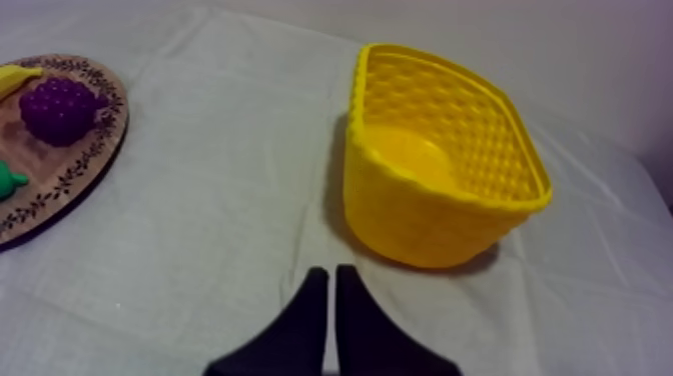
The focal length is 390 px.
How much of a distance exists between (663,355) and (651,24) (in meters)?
0.567

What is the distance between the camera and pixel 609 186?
0.550m

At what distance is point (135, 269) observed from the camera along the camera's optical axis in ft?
0.838

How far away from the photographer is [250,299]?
27.0 cm

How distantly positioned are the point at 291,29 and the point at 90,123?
0.362 m

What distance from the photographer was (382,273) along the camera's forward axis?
320 mm

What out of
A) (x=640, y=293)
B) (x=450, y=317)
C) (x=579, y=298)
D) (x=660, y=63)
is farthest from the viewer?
(x=660, y=63)

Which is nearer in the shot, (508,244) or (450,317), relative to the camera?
(450,317)

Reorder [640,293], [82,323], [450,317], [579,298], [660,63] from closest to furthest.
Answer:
[82,323] → [450,317] → [579,298] → [640,293] → [660,63]

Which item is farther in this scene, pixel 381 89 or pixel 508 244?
pixel 381 89

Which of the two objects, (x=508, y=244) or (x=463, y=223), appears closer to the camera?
(x=463, y=223)

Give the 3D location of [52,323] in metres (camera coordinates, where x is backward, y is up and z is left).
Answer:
(-0.203, -0.094, 0.207)

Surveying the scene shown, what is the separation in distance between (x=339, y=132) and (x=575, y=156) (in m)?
0.419

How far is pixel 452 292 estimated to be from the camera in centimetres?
32.6

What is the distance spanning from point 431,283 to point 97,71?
433 millimetres

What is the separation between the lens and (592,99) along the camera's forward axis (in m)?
0.623

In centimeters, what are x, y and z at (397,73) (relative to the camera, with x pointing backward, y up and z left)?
(-40.9, 12.6, -5.4)

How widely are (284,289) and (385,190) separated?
10.6cm

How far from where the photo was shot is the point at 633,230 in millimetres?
489

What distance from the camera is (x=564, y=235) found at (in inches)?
16.78

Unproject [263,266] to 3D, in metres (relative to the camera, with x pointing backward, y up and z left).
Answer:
(-0.292, -0.060, 0.064)

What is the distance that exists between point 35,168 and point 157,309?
19.3 cm

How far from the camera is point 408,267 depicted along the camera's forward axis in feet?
1.086
